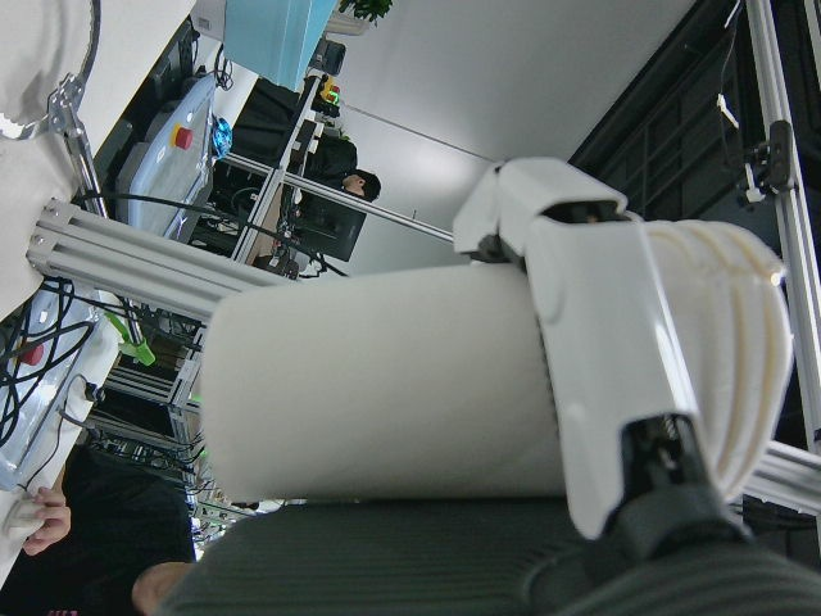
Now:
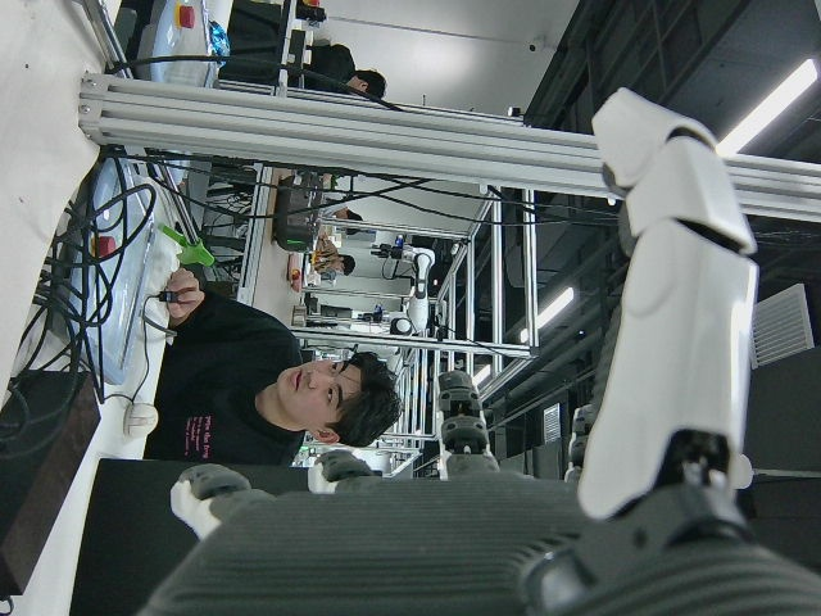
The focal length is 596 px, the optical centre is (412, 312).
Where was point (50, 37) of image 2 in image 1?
[17, 171]
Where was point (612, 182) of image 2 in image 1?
moved
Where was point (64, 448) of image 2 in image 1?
out of view
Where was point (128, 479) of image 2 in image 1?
out of view
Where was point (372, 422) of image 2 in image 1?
hidden
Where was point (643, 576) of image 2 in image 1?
on the gripper
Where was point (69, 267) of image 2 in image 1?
out of view
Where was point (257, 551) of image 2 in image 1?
on the gripper
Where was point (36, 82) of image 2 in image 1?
out of view
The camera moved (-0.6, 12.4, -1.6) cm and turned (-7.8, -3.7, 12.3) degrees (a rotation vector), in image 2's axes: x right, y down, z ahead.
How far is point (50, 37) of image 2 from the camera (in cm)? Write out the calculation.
In image 1: (17, 171)
Lens distortion: small
Corrected for the turn = (17, 171) rotated by (7.8, 3.7, -12.3) degrees = (30, 175)
Parallax in y = 175 - 37 = 138 px
Pixels from centre = 175 - 312 = -137 px
Depth = (focal length * move down - pixels from centre * move ahead) / parallax = (596 * 12.4 - (-137) * (-1.6)) / 138 = (7390.4 - 219.2) / 138 = 7171.2 / 138 = 52.0 cm
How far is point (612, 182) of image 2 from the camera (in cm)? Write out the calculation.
In image 1: it moved, so can't triangulate
Depth ~ 12.1 cm
